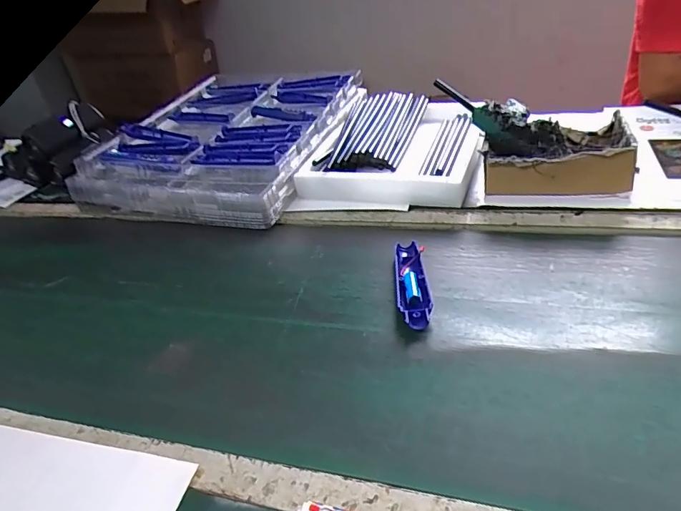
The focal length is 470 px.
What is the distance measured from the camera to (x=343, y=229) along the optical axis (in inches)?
29.54

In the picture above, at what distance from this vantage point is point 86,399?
988 mm

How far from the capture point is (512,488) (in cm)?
37.5

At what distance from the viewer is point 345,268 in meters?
0.66

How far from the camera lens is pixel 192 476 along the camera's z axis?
418 mm

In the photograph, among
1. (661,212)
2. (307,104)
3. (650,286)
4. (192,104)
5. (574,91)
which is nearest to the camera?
(650,286)

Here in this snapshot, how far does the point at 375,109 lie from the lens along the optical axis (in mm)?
1001

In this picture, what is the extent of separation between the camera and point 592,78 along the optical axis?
88.08 inches

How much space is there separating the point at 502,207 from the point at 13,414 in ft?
2.27

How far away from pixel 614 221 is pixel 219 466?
59.6 cm

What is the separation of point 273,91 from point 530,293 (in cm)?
88.3

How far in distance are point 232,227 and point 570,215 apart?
0.54 m

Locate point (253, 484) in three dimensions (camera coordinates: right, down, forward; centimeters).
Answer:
(-7.5, 19.8, 40.6)

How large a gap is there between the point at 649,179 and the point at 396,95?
537mm

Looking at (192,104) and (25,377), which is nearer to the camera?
(25,377)

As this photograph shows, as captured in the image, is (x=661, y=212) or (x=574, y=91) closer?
(x=661, y=212)

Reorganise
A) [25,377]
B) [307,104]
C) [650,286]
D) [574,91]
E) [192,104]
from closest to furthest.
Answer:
[650,286] → [25,377] → [307,104] → [192,104] → [574,91]

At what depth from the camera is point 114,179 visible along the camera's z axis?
926 mm

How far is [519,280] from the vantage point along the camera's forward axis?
0.59 meters

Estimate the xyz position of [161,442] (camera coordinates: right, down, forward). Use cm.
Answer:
(-17.4, 18.1, 45.4)

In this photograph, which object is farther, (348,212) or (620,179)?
(348,212)

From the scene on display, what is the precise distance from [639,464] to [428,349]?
20.7cm

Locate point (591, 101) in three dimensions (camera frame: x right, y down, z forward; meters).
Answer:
(1.222, -0.746, 2.277)
